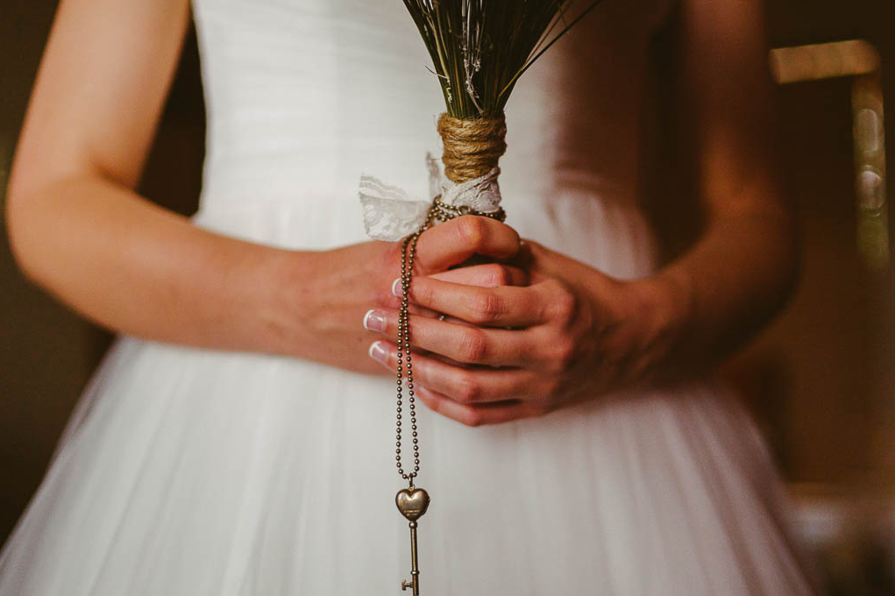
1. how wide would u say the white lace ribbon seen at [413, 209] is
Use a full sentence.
The true width of the white lace ribbon seen at [413, 209] is 35 millimetres.
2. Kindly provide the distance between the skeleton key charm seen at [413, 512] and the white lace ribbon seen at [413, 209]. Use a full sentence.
The direct distance between the skeleton key charm seen at [413, 512] and the white lace ribbon seen at [413, 209] works out to 158 millimetres.
